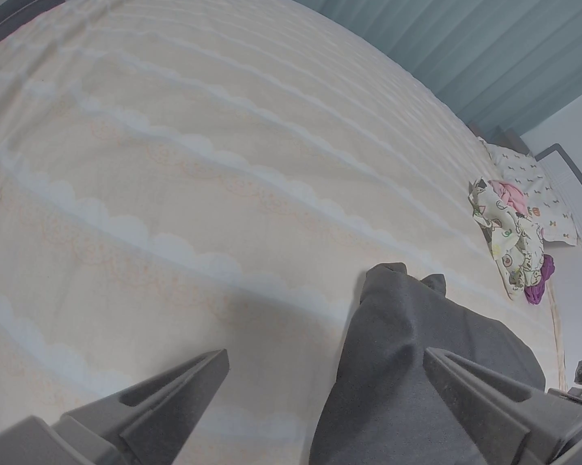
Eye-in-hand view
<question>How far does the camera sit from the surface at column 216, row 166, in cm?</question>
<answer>15</answer>
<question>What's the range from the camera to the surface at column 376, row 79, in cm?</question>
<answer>42</answer>
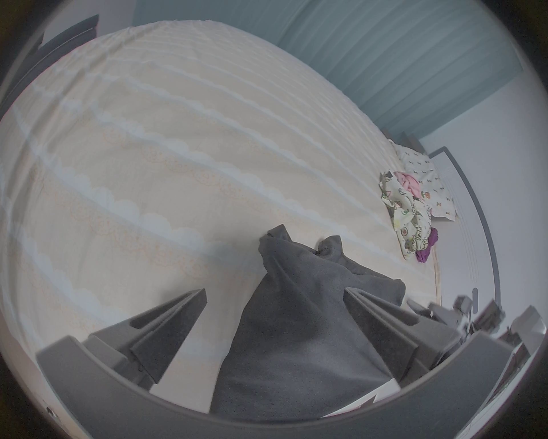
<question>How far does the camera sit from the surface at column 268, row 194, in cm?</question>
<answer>16</answer>
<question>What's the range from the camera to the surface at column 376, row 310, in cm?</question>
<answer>6</answer>
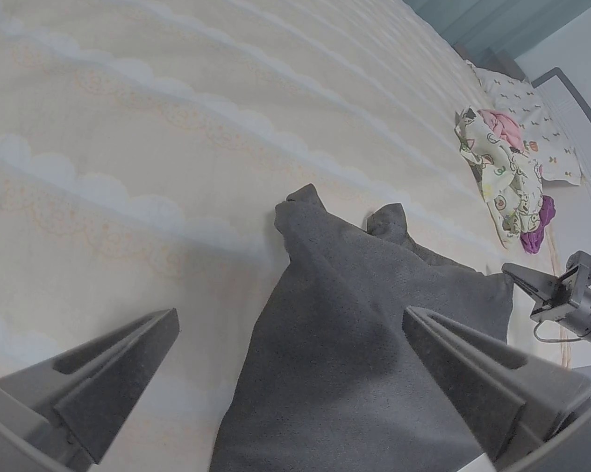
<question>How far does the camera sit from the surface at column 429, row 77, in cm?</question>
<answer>39</answer>
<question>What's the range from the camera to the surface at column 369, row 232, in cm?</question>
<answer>17</answer>
